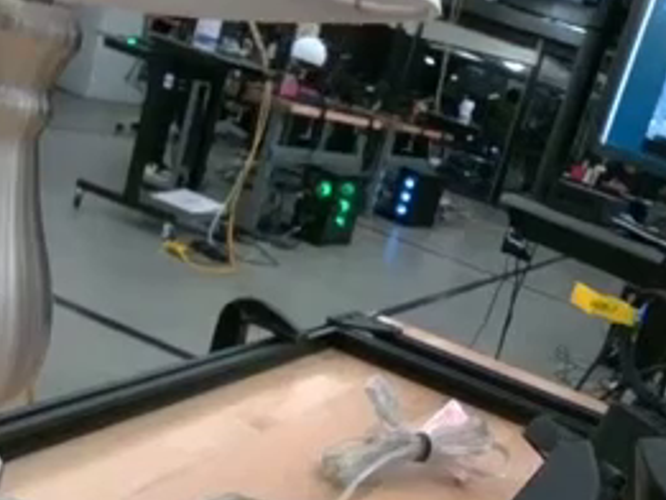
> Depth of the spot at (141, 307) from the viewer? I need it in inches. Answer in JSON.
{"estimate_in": 137.2}
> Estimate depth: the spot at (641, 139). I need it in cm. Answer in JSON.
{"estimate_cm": 136.7}
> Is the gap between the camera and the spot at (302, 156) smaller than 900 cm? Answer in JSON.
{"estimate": true}
